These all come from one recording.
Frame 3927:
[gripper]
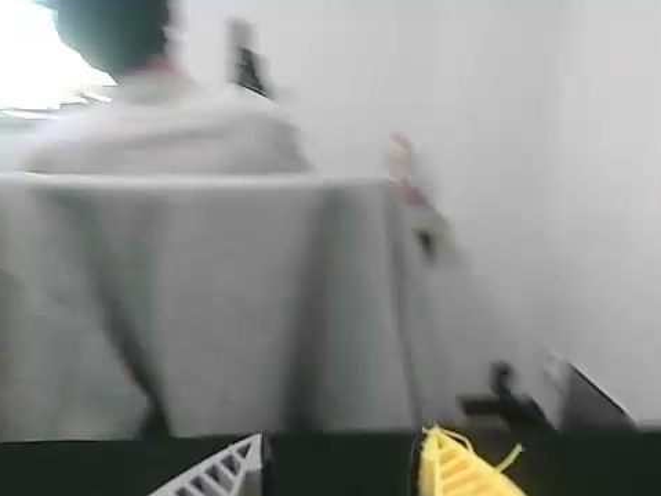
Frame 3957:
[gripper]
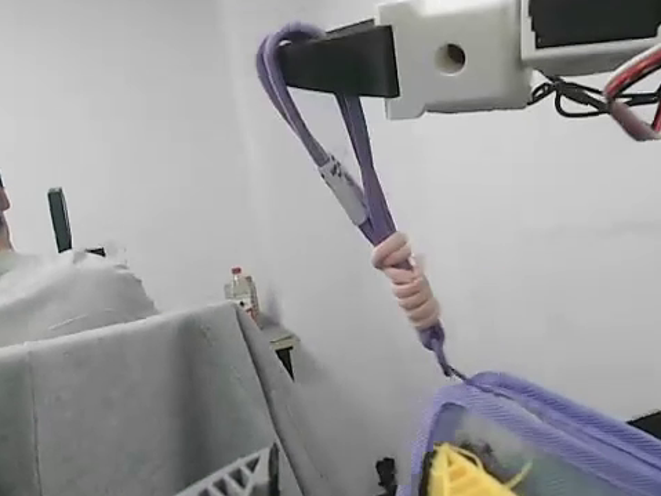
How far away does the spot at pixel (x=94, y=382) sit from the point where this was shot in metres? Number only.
0.71
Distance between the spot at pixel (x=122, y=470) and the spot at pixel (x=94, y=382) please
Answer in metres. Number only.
0.10
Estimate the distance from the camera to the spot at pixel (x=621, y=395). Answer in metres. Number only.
1.25
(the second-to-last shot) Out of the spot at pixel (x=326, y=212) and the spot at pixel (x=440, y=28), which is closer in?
spot at pixel (x=326, y=212)
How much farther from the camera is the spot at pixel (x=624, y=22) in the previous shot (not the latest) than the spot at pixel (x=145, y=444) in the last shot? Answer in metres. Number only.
0.83
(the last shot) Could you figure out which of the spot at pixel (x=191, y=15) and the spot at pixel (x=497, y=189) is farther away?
spot at pixel (x=191, y=15)
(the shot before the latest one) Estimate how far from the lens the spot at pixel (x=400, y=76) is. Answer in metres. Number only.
2.10
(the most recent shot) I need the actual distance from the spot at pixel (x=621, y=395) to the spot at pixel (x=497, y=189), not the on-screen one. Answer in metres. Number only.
0.52
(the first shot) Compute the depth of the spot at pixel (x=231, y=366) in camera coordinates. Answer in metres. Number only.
0.69
